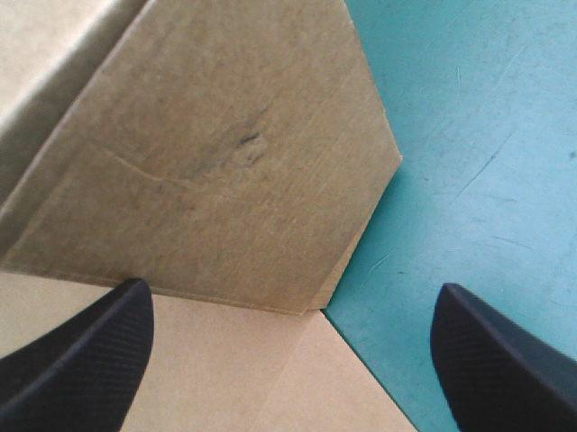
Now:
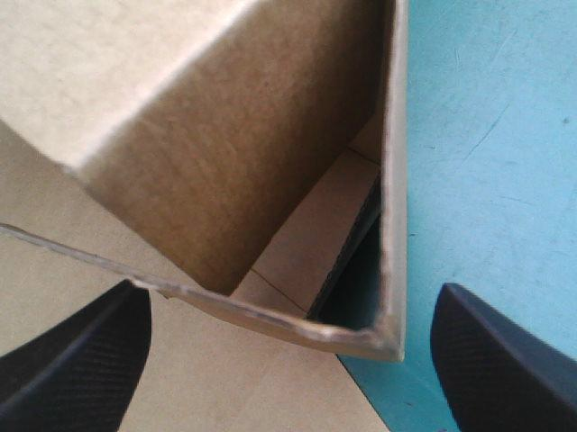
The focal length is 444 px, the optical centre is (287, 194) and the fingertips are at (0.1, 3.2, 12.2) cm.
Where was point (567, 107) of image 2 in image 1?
[575, 139]
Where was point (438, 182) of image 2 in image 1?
[430, 217]
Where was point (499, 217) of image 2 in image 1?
[492, 259]
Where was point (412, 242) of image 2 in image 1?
[401, 280]
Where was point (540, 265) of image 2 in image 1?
[532, 315]
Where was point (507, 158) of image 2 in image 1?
[505, 195]
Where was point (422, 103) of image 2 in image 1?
[418, 129]
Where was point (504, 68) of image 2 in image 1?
[509, 91]
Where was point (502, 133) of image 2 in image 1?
[502, 166]
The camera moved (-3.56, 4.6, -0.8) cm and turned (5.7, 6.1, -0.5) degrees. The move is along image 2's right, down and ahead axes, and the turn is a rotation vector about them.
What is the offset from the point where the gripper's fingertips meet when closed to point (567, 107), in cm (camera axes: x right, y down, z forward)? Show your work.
Match in image 1: (575, 139)
Lens distortion: small
Corrected for the turn = (575, 139) rotated by (-5.7, -6.1, 0.5) degrees = (511, 188)
Shift in y = 188 - 107 = 81 px
Pixels from centre = 188 - 194 = -6 px
Depth = (focal length × move down - pixels from centre × move ahead) / shift = (444 × 4.6 - (-6) × (-0.8)) / 81 = (2042.4 - 4.8) / 81 = 2037.6 / 81 = 25.2 cm
Right of the camera ≈ 15.7 cm
Down from the camera ≈ -4.9 cm
Offset = (right, down, depth) - fingertips = (15.7, -4.9, 25.2) - (0.1, 3.2, 12.2) = (15.6, -8.1, 13.0) cm
Would the fingertips close on that exact spot? no
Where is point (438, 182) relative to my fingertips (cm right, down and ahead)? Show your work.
Match in image 1: (430, 217)
Lens distortion: small
Corrected for the turn = (430, 217) rotated by (-5.7, -6.1, 0.5) degrees = (380, 261)
Shift in y = 261 - 182 = 79 px
Pixels from centre = 261 - 194 = 67 px
Depth = (focal length × move down - pixels from centre × move ahead) / shift = (444 × 4.6 - 67 × (-0.8)) / 79 = (2042.4 - (-53.6)) / 79 = 2096 / 79 = 26.5 cm
Right of the camera = (x - centre x) × depth / focal length = (438 - 287) × 26.5 / 444 = 9.0 cm
Down from the camera = (y - centre y) × depth / focal length = (182 - 194) × 26.5 / 444 = -0.7 cm
Offset = (right, down, depth) - fingertips = (9.0, -0.7, 26.5) - (0.1, 3.2, 12.2) = (8.9, -3.9, 14.3) cm
Would the fingertips close on that exact spot? no
